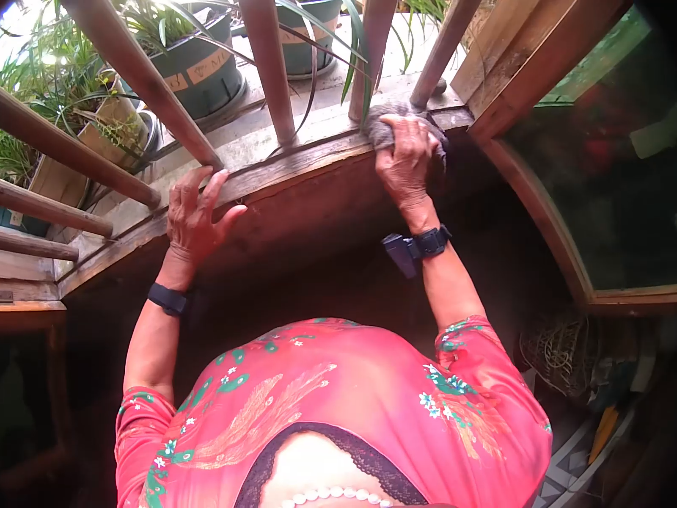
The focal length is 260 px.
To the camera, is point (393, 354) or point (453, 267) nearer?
point (393, 354)

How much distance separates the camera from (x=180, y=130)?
0.216 metres

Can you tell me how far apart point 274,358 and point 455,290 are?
0.853ft

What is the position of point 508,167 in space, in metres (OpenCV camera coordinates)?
(0.284, -0.143, 0.349)

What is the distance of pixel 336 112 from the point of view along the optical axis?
36.0cm

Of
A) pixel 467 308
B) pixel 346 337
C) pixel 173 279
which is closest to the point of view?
pixel 346 337

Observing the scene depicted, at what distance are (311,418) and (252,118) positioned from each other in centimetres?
44.2

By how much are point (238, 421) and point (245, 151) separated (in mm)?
341

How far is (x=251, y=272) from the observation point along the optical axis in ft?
2.338

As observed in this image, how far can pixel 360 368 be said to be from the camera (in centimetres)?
22.1

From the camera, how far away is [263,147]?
34.5cm

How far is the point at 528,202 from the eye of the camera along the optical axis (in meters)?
0.349

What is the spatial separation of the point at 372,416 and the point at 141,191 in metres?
0.383

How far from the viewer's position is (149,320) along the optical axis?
0.918 ft

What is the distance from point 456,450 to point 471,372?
10.3 centimetres

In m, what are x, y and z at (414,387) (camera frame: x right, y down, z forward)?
(0.067, 0.114, 0.197)

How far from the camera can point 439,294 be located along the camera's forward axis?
0.358 m

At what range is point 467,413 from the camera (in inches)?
6.57

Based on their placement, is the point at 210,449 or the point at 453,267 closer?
the point at 210,449

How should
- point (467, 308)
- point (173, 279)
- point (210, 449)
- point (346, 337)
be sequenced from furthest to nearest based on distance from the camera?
point (467, 308) → point (173, 279) → point (346, 337) → point (210, 449)

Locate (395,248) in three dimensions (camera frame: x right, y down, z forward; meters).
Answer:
(0.082, -0.008, 0.373)

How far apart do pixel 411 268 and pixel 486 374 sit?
7.93 inches
